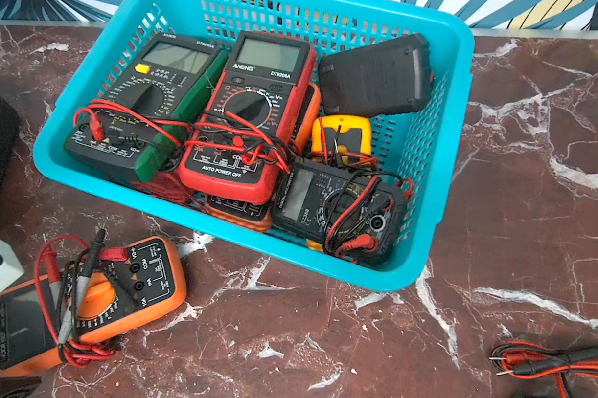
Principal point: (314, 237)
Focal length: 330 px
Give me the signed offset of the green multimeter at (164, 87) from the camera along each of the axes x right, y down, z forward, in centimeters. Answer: (-14.2, -13.2, 31.9)
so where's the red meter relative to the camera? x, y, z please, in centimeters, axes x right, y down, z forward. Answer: (-5.2, -13.0, 33.1)
